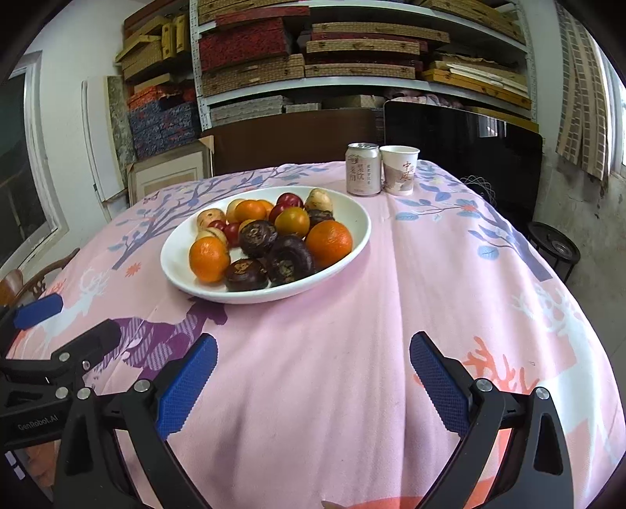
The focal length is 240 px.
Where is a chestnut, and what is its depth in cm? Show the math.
Position in the image: (290, 260)
Endpoints: (266, 266), (309, 251)
Apparent size = √((309 − 266)² + (266 − 251)²) = 46 px
True size ≈ 4.0 cm
Distance = focal length × true size ÷ apparent size = 240 × 4.0 ÷ 46 = 20.9 cm
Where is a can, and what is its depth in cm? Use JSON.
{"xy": [362, 156], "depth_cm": 37.1}
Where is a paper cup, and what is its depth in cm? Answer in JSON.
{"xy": [398, 157], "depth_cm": 36.1}
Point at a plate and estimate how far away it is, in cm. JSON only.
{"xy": [348, 212], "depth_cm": 31.3}
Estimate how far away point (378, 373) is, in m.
0.156
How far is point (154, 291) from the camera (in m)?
0.247
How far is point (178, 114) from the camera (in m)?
1.043
